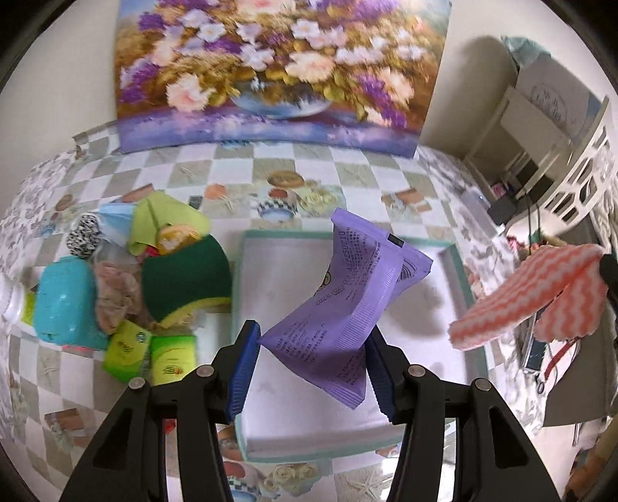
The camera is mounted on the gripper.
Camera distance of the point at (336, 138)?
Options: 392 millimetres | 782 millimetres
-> 392 millimetres
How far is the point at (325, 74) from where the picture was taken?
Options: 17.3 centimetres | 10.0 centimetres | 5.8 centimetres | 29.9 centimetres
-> 29.9 centimetres
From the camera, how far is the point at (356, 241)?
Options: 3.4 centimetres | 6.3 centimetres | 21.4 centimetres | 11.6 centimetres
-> 11.6 centimetres
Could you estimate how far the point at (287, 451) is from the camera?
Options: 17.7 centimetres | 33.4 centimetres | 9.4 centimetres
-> 17.7 centimetres
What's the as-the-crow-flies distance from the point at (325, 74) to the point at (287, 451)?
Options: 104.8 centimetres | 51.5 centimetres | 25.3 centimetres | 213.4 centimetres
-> 51.5 centimetres
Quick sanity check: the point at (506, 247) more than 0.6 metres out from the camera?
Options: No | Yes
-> No
